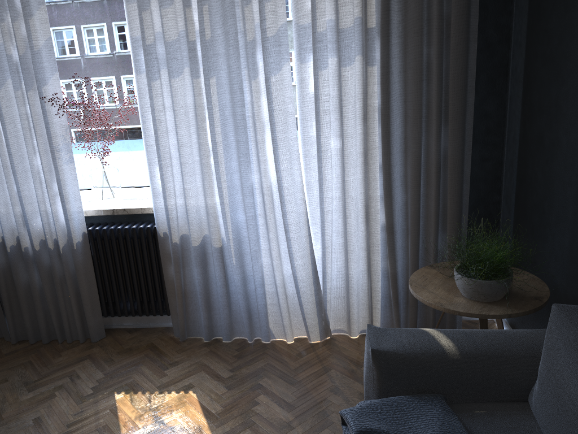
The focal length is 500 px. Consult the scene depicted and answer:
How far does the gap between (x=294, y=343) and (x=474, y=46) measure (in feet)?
6.36

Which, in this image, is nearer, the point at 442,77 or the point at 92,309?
the point at 442,77

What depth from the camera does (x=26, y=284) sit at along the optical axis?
3.16 m

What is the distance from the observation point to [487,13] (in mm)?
2686

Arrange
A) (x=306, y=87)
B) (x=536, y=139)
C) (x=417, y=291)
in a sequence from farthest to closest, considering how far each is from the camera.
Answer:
1. (x=306, y=87)
2. (x=536, y=139)
3. (x=417, y=291)

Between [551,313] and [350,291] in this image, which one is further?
[350,291]

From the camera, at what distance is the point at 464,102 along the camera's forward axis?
264cm

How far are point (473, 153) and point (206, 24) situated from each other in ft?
5.43

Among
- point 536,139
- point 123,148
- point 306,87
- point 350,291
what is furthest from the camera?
point 123,148

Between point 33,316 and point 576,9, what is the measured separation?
3382mm

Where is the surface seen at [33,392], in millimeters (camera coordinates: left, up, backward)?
(1394, -911, -2725)

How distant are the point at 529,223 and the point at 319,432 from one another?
4.88ft

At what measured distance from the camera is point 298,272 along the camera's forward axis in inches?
115

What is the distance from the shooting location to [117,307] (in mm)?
3188

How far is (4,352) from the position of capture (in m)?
3.16

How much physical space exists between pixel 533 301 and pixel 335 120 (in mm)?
1346

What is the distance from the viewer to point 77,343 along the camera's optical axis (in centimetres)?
322

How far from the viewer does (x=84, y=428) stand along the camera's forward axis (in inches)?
95.1

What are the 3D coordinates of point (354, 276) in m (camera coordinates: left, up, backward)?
(-0.39, -0.30, -2.95)

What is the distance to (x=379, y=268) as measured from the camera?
9.59ft

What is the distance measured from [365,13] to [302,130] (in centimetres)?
67

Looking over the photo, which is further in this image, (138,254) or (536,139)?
(138,254)

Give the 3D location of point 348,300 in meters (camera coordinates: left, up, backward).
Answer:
(-0.36, -0.46, -3.01)
